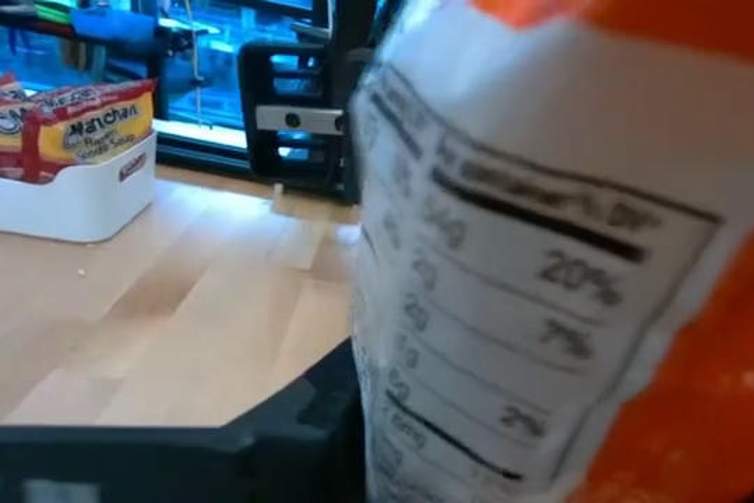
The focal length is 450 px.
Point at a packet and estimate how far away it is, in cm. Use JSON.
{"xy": [90, 120], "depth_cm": 39.9}
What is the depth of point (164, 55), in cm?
189.2
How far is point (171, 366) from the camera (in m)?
0.326
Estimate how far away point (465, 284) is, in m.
0.052
